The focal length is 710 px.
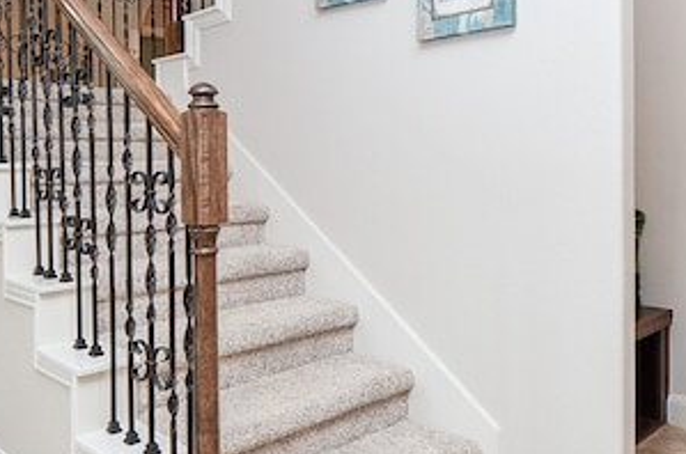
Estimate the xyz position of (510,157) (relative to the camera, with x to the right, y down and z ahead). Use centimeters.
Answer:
(54, -24, 240)

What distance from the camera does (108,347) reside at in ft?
6.82

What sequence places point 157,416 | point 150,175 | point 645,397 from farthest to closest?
point 645,397, point 157,416, point 150,175

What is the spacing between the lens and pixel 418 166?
266 centimetres

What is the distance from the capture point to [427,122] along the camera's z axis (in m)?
2.62

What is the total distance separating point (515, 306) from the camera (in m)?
2.44

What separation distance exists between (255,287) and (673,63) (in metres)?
2.09

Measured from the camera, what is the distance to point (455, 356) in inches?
103

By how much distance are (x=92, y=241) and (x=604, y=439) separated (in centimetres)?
162

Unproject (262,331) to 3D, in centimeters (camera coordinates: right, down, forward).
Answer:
(-29, 36, 252)

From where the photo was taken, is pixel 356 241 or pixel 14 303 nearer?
pixel 14 303

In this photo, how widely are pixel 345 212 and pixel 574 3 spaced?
1175 mm

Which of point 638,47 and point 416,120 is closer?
point 416,120

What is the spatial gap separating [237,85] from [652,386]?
7.53 feet

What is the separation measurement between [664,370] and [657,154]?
945 millimetres

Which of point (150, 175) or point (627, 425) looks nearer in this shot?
point (150, 175)

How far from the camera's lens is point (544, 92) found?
7.57ft

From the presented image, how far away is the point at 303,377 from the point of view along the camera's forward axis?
2.57 metres

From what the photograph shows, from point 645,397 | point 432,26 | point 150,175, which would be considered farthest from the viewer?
point 645,397

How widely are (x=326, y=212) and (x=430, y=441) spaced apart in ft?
3.25

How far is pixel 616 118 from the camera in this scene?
2.17 m

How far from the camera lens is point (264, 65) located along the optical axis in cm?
320

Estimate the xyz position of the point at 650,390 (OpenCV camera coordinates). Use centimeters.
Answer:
(132, 70, 332)
